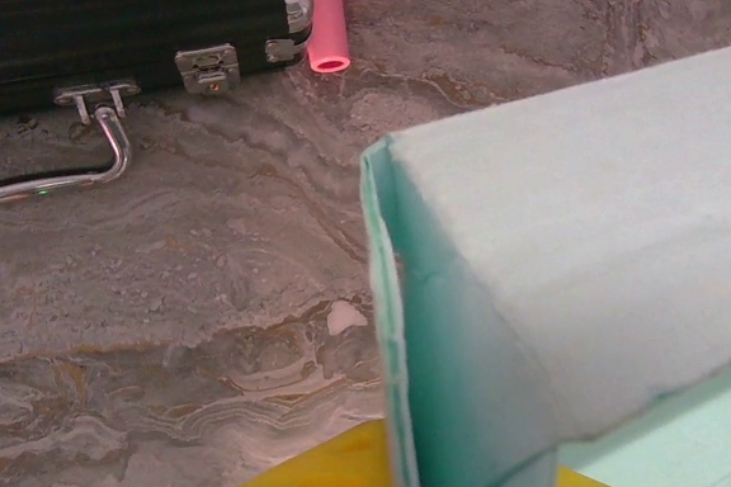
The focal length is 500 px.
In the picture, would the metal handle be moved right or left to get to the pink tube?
right
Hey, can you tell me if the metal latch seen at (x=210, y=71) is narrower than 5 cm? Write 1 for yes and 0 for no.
1
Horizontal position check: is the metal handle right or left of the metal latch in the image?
left
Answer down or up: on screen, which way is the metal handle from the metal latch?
down
